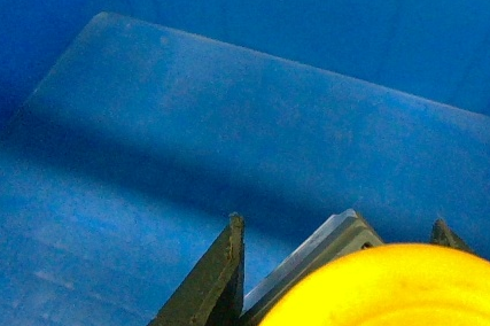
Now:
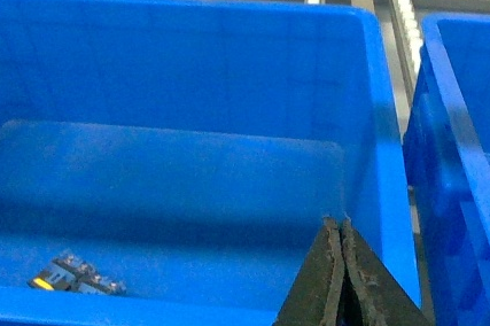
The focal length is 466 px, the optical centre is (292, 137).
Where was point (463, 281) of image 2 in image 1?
out of view
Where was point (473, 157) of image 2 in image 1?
out of view
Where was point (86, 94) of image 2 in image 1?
[197, 1]
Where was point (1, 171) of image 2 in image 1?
[90, 88]
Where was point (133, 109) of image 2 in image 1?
[255, 30]
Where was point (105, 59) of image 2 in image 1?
out of view
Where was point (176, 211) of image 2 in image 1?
[298, 190]
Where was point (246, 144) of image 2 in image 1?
[394, 103]
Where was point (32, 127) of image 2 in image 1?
[126, 29]
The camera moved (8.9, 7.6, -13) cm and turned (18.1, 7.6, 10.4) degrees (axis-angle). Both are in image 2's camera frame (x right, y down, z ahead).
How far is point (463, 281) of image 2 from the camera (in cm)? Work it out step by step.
Same point in image 1: out of view, so can't triangulate
Depth by eye ~ 27.9 cm
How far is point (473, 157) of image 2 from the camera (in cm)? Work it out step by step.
Same point in image 1: out of view, so can't triangulate
Depth by eye ~ 27.4 cm
